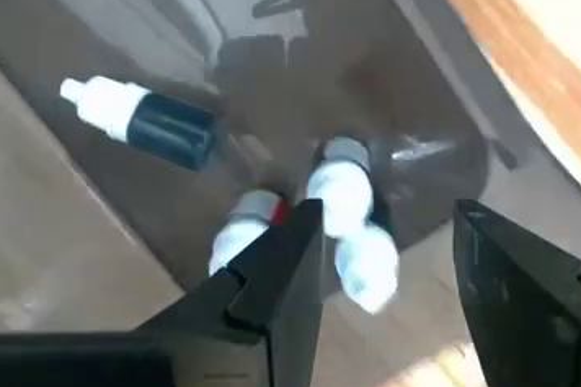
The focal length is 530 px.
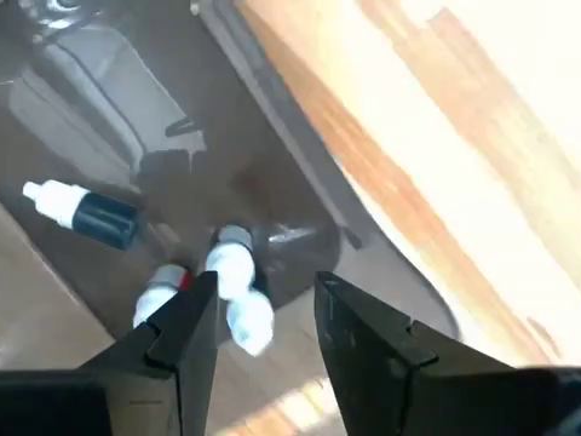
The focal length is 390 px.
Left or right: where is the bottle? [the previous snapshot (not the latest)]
left
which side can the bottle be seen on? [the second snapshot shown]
left
